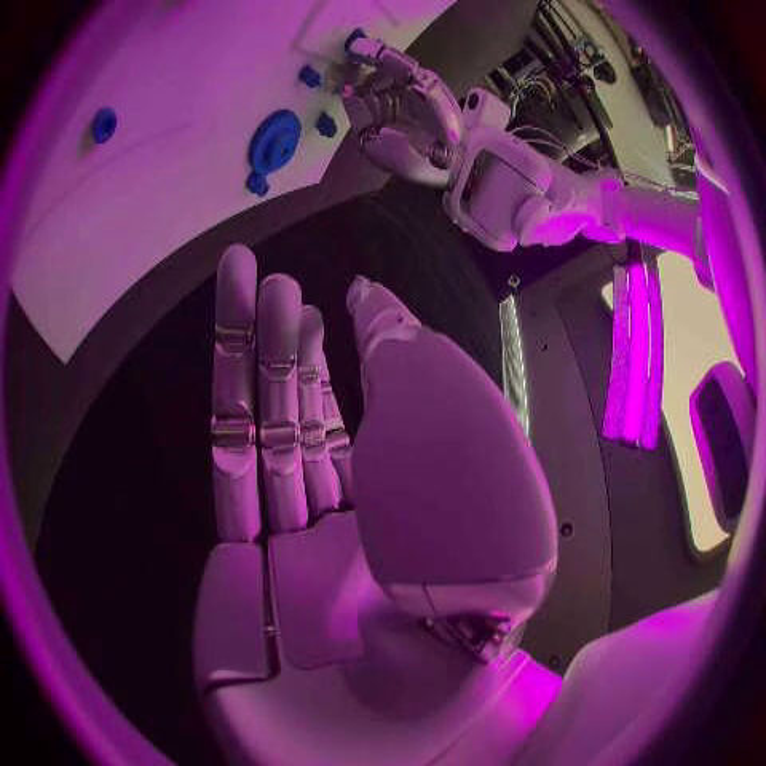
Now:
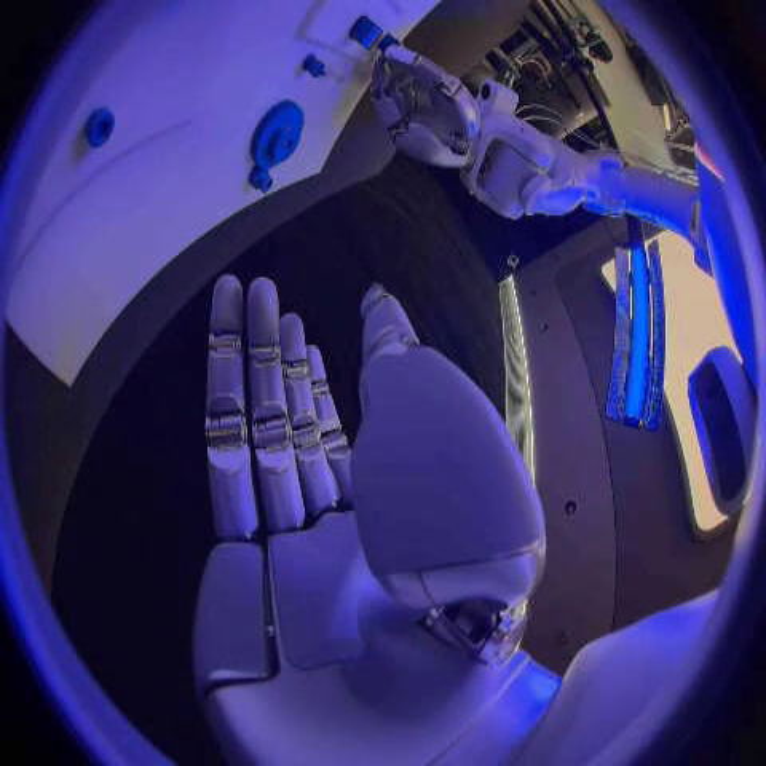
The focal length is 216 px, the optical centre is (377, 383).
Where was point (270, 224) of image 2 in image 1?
[269, 229]
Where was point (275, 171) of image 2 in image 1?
[271, 178]
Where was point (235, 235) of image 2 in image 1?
[233, 237]
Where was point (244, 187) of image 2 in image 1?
[242, 191]
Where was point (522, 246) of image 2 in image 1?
[523, 267]
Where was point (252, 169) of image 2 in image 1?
[250, 174]
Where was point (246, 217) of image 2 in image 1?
[244, 221]
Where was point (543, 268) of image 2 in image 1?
[543, 289]
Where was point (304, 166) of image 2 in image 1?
[301, 175]
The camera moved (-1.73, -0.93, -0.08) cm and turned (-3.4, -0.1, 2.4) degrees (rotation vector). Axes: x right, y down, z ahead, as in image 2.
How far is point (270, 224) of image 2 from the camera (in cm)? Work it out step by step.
In image 1: (269, 229)
Lens distortion: too large to triangulate
Estimated depth ≈ 30.1 cm
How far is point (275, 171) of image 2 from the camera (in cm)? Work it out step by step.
In image 1: (271, 178)
Lens distortion: too large to triangulate
Estimated depth ≈ 19.4 cm
